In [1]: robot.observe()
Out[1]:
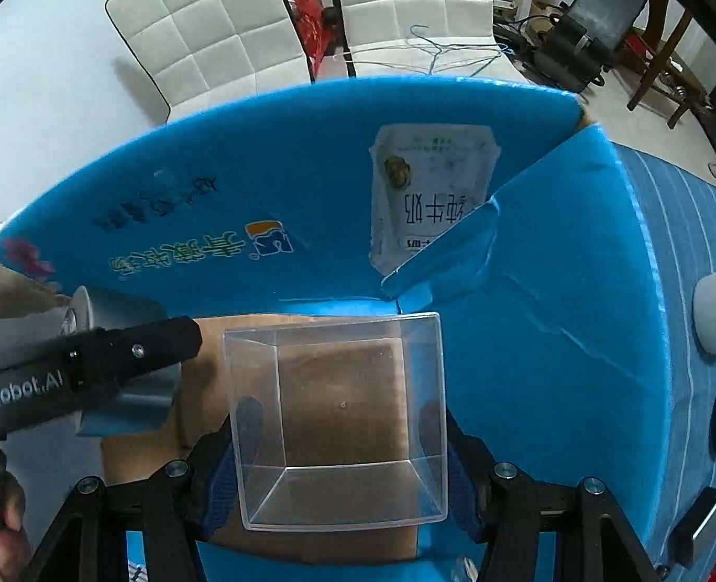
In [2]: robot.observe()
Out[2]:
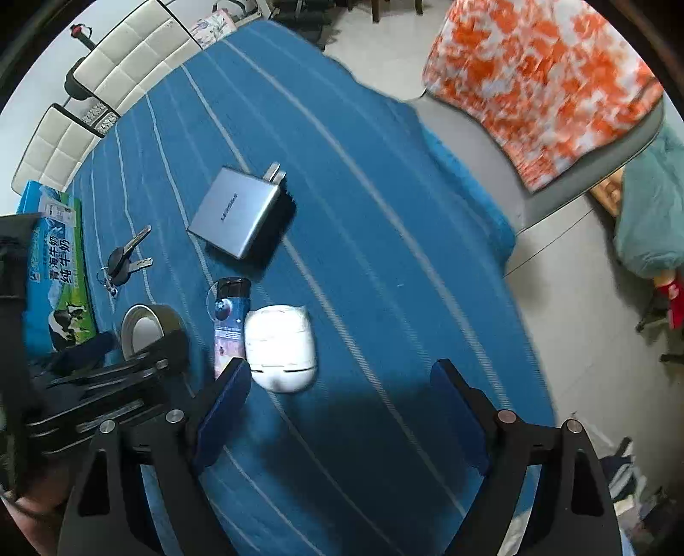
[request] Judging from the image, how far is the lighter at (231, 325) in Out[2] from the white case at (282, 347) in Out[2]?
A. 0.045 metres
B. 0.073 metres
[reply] A. 0.045 metres
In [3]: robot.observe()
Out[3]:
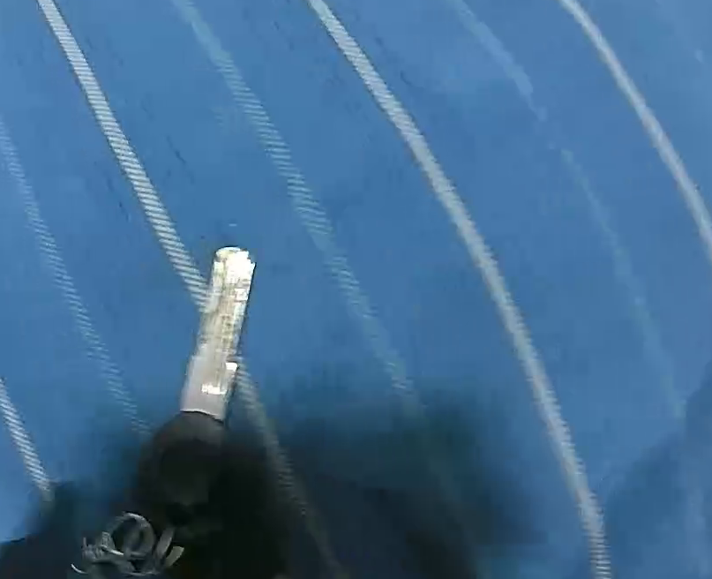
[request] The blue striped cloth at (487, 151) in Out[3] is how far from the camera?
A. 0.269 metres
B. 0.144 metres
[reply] B. 0.144 metres
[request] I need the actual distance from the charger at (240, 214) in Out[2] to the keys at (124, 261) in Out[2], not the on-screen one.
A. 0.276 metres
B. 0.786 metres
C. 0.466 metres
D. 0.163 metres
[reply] D. 0.163 metres
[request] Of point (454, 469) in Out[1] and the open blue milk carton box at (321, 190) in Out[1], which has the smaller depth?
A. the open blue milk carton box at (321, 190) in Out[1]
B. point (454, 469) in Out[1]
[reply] B. point (454, 469) in Out[1]
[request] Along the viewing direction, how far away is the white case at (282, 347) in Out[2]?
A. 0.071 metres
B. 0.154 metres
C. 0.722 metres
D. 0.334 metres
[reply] B. 0.154 metres
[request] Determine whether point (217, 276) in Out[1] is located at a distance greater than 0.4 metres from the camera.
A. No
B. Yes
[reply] A. No
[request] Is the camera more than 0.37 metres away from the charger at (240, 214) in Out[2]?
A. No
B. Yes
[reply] A. No
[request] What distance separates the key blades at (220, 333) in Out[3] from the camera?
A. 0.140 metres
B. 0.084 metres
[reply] A. 0.140 metres
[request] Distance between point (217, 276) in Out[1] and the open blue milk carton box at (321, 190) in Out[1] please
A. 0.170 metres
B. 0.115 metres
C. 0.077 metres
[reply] C. 0.077 metres
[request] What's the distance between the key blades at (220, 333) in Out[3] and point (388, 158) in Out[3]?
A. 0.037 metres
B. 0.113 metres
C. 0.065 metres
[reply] C. 0.065 metres
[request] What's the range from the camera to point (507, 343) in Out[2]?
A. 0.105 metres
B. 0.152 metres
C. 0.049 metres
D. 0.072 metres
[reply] B. 0.152 metres
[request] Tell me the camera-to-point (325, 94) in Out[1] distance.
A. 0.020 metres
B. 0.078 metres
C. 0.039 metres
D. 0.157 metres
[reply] B. 0.078 metres
